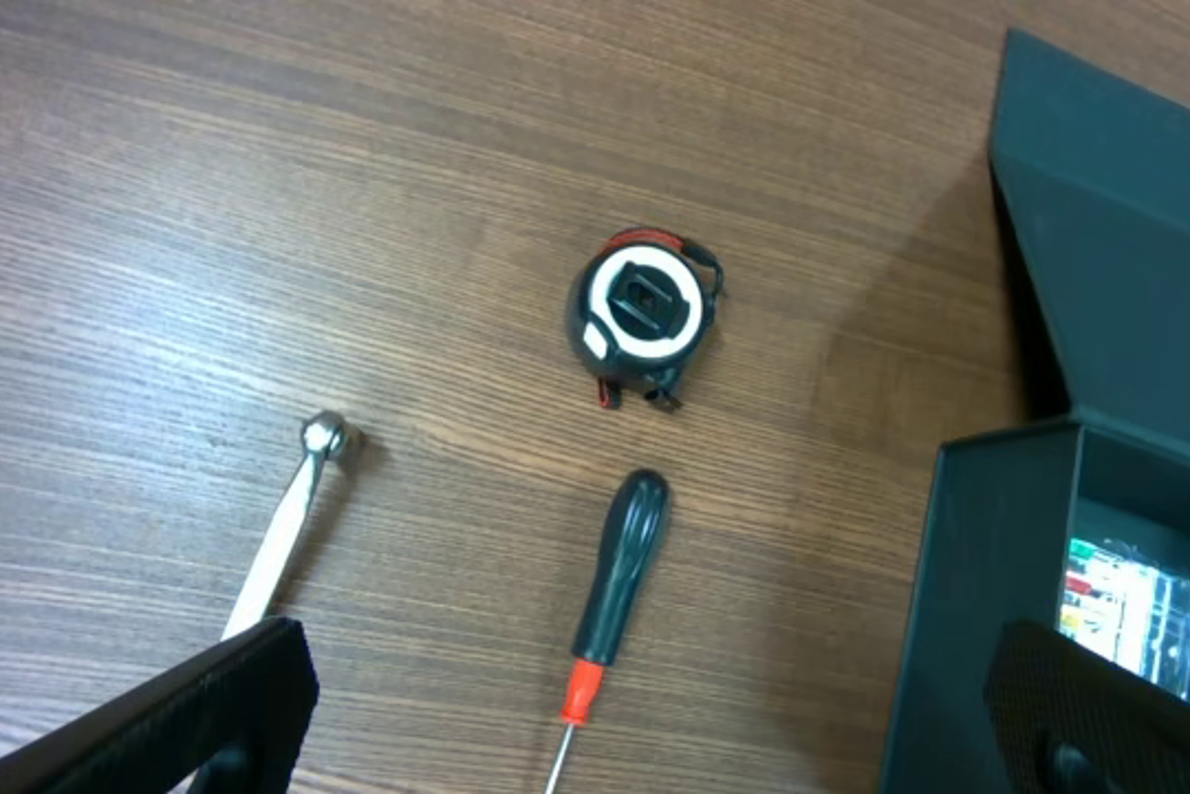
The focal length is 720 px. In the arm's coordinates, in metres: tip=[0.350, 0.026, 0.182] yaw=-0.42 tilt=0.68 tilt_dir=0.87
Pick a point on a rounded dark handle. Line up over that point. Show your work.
Rounded dark handle: pixel (637, 519)
Going straight down, the gripper lands at: (541, 576)
Gap right in the picture: about 0.035 m
Gap up in the picture: about 0.022 m
Picture right, in the arm's axes = (cos(yaw), sin(yaw)) = (cos(-0.42), sin(-0.42)) = (0.913, -0.408)
Picture up, in the arm's axes = (-sin(yaw), cos(yaw)) = (0.408, 0.913)
Move = gap right * picture right + gap up * picture up = 0.035 * (0.913, -0.408) + 0.022 * (0.408, 0.913) = (0.041, 0.006) m
New position = tip + move = (0.350, 0.026) + (0.041, 0.006) = (0.391, 0.032) m
Length of the move = sqrt(0.041^2 + 0.006^2) = 0.041 m
Lined up to begin with (within 0.02 m)? 0.041 >= 0.02, so no
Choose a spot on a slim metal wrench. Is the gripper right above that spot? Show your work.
Slim metal wrench: pixel (329, 433)
Going straight down, the gripper lands at: (541, 576)
Gap right in the picture: about -0.077 m
Gap up in the picture: about 0.049 m
Picture right, in the arm's axes = (cos(yaw), sin(yaw)) = (cos(-0.42), sin(-0.42)) = (0.913, -0.408)
Picture up, in the arm's axes = (-sin(yaw), cos(yaw)) = (0.408, 0.913)
Move = gap right * picture right + gap up * picture up = -0.077 * (0.913, -0.408) + 0.049 * (0.408, 0.913) = (-0.050, 0.076) m
New position = tip + move = (0.350, 0.026) + (-0.050, 0.076) = (0.300, 0.102) m
Length of the move = sqrt((-0.050)^2 + 0.076^2) = 0.091 m
Lined up (within 0.02 m)? 0.091 >= 0.02, so no
